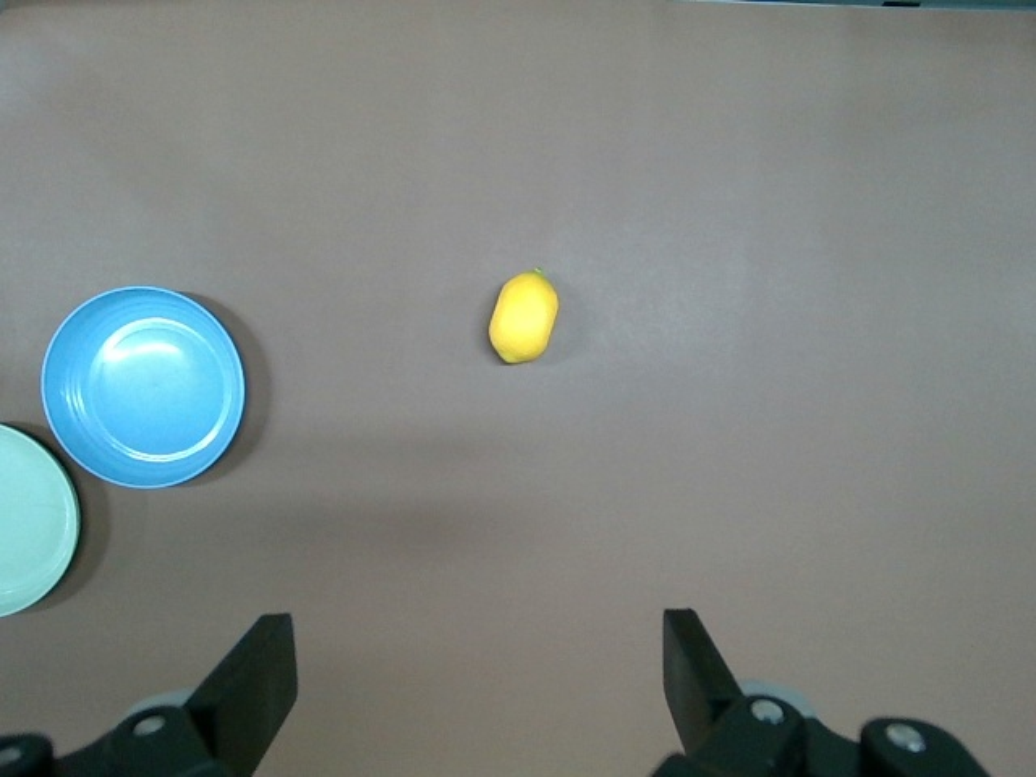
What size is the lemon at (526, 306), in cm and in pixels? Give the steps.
Actual size ≈ 8.9 cm
Edge pixels: (510, 363), (538, 270)
Size in pixels = √((538 - 510)² + (363 - 270)²) = 97 px
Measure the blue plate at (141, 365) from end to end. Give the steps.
Actual size ≈ 19.6 cm
Edge pixels: (143, 287), (143, 488)
Size in pixels = 488 - 287 = 201 px
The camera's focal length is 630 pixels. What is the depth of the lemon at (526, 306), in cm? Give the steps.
Distance from the camera = focal length × actual size / size in pixels = 630 × 8.9 / 97 = 57.8 cm
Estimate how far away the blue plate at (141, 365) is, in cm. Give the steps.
Distance from the camera = focal length × actual size / size in pixels = 630 × 19.6 / 201 = 61.4 cm
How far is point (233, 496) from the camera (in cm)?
63.1
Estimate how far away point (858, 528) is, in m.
0.63
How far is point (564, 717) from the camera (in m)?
0.64
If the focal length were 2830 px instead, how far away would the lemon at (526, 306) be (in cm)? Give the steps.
Distance from the camera = focal length × actual size / size in pixels = 2830 × 8.9 / 97 = 259.7 cm
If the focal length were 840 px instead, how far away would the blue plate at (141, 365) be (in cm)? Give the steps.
Distance from the camera = focal length × actual size / size in pixels = 840 × 19.6 / 201 = 81.9 cm
